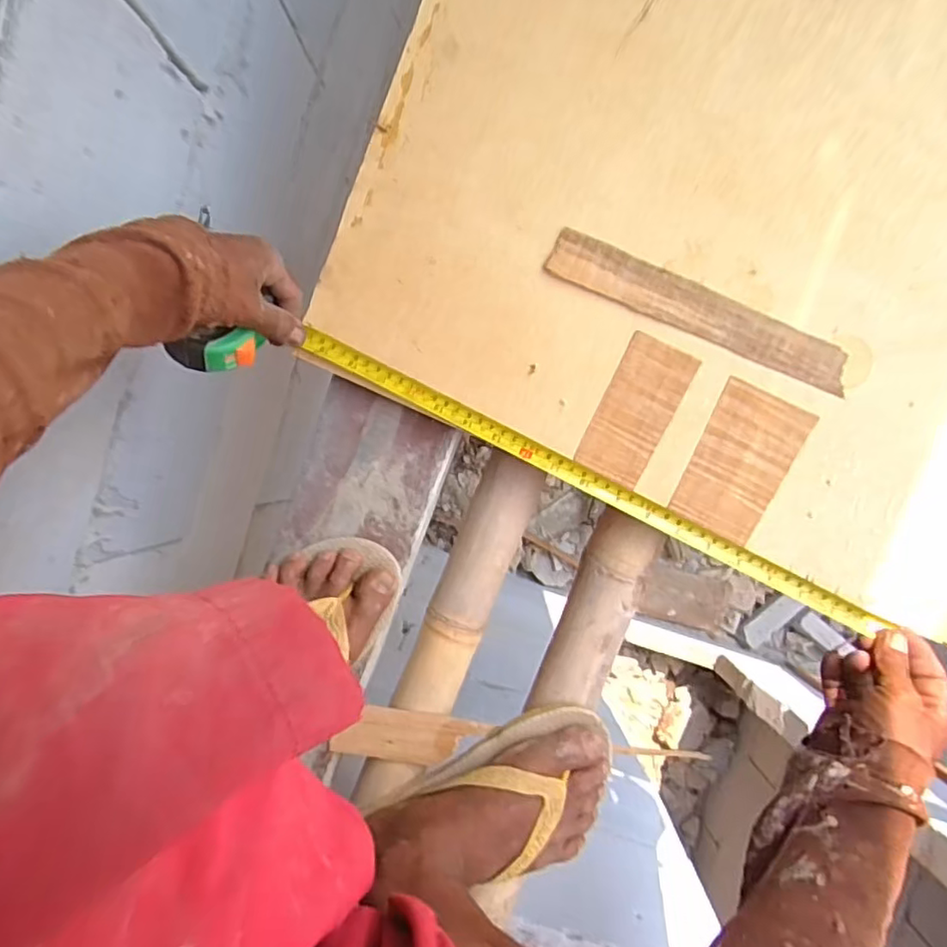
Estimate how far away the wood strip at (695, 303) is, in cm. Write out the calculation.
Opposite edges: (552, 248), (843, 375)
True size ~ 22.8 cm
Apparent size = sqrt((843 - 552)**2 + (375 - 248)**2) = 318 px
Focal length ~ 610 px
Depth = focal length * true size / apparent size = 610 * 22.8 / 318 = 43.7 cm
